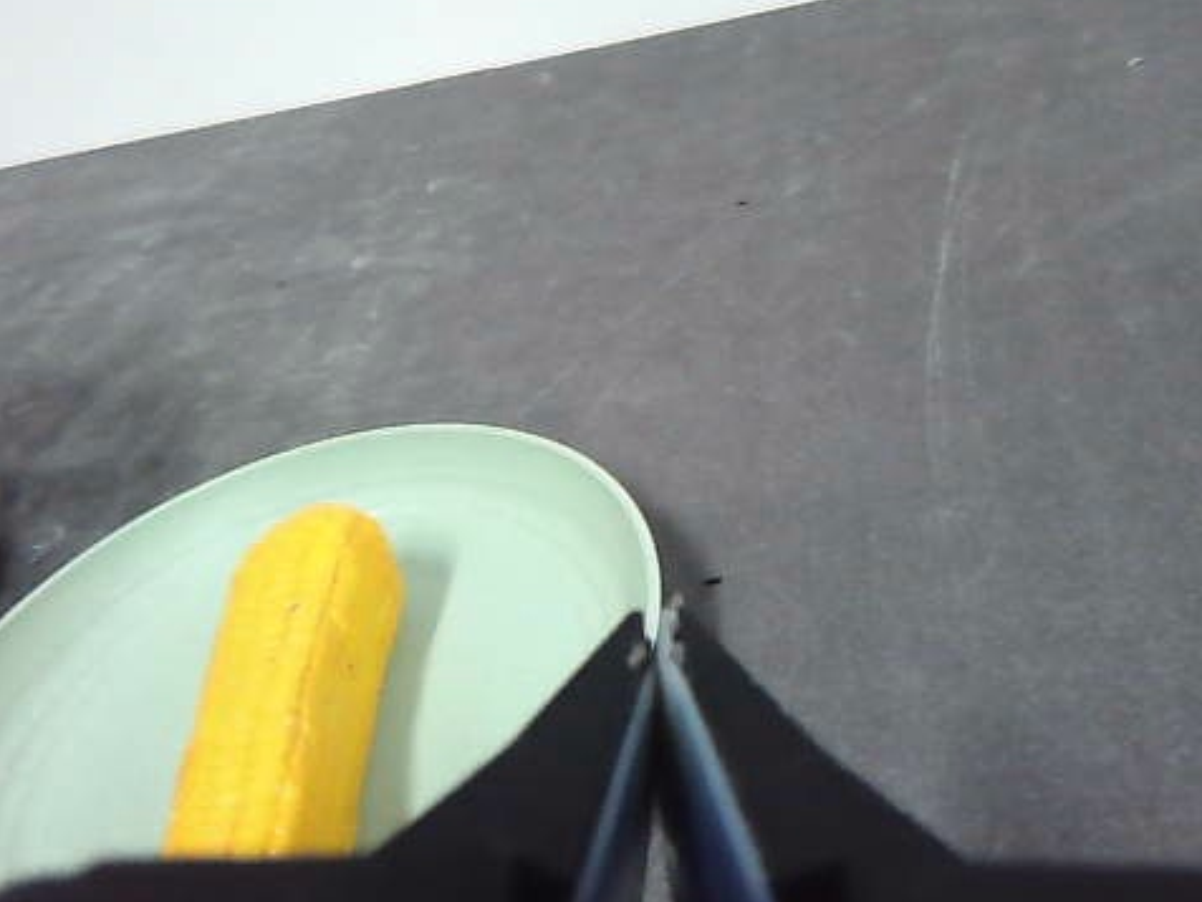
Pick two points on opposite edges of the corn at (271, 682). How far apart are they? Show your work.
True span ≈ 4.2 cm
Endpoints: (206, 669), (379, 705)
Span in pixels = √((379 - 206)² + (705 - 669)²) = 177 px
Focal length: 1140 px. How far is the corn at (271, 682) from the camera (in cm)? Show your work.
Depth = focal length × true span / span in pixels = 1140 × 4.2 / 177 = 27.1 cm
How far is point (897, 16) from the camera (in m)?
0.674
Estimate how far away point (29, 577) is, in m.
0.390
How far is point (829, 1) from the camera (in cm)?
73.0
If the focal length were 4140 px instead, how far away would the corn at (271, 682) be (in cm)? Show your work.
Depth = focal length × true span / span in pixels = 4140 × 4.2 / 177 = 98.2 cm
